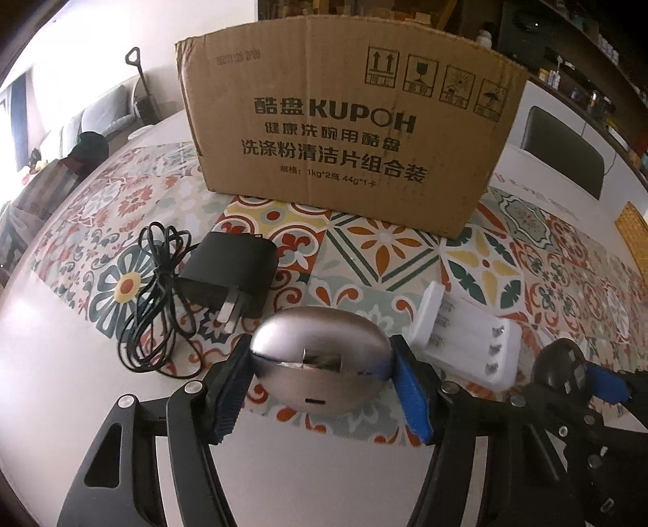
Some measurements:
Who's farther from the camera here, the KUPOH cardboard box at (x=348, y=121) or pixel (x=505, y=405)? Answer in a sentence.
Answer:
Measured from the camera, the farther of the KUPOH cardboard box at (x=348, y=121) and pixel (x=505, y=405) is the KUPOH cardboard box at (x=348, y=121).
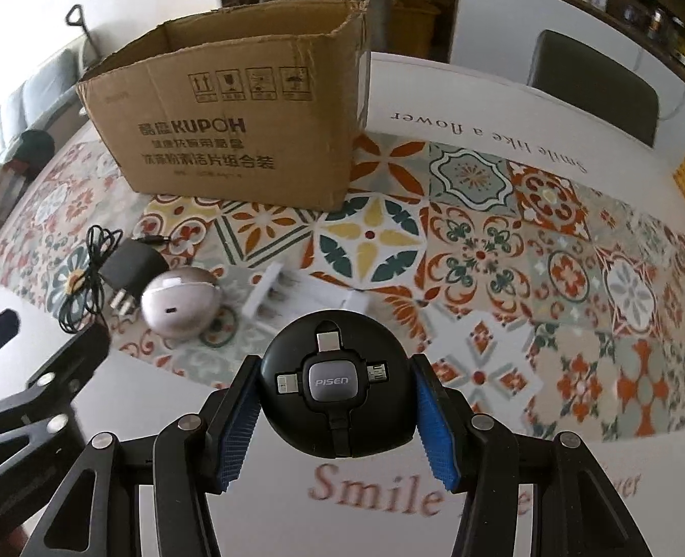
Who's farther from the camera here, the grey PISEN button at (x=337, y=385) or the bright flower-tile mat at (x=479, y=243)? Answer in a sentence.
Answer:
Measured from the camera, the farther of the grey PISEN button at (x=337, y=385) and the bright flower-tile mat at (x=479, y=243) is the bright flower-tile mat.
